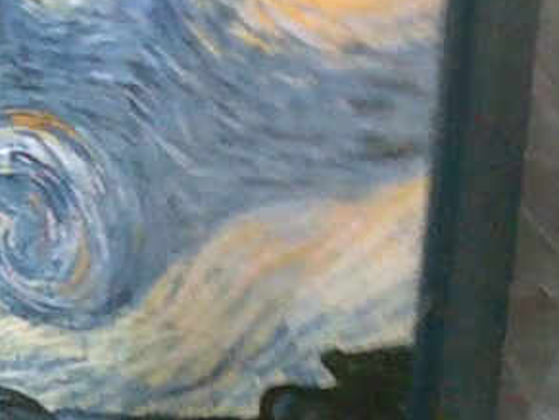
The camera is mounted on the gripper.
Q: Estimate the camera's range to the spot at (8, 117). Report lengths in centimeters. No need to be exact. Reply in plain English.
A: The camera sees the spot at (8, 117) at a depth of 10 cm.
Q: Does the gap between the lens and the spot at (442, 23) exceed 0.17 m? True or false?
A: false
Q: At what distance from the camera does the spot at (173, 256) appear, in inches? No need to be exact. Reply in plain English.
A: From the viewpoint of this photo, the spot at (173, 256) is 3 in away.
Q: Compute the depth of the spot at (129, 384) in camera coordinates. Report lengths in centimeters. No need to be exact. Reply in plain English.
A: From the lens, the spot at (129, 384) is about 9 cm away.
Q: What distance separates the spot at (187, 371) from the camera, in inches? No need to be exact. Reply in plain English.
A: The distance from the camera to the spot at (187, 371) is 3 in.
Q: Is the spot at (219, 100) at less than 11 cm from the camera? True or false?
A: true
